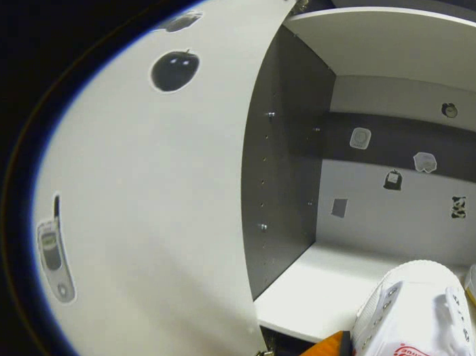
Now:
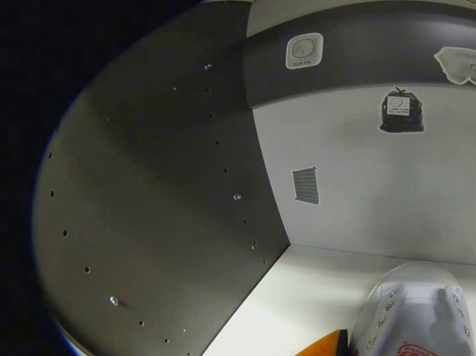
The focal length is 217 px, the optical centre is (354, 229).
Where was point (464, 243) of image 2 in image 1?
[412, 244]
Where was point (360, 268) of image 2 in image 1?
[358, 253]
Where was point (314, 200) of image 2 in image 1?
[341, 216]
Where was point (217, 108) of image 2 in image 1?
[313, 156]
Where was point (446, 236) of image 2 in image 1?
[403, 239]
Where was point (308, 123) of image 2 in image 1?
[351, 177]
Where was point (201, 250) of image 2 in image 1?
[291, 222]
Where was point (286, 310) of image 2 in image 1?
[321, 265]
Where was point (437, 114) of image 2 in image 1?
[408, 183]
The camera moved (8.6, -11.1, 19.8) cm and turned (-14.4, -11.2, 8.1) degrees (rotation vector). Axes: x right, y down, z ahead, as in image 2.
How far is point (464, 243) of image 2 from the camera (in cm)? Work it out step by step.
Same point in image 1: (412, 244)
Lens distortion: too large to triangulate
Depth ≈ 19.8 cm
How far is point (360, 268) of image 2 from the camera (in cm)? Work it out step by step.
Same point in image 1: (358, 253)
Lens distortion: too large to triangulate
Depth ≈ 23.2 cm
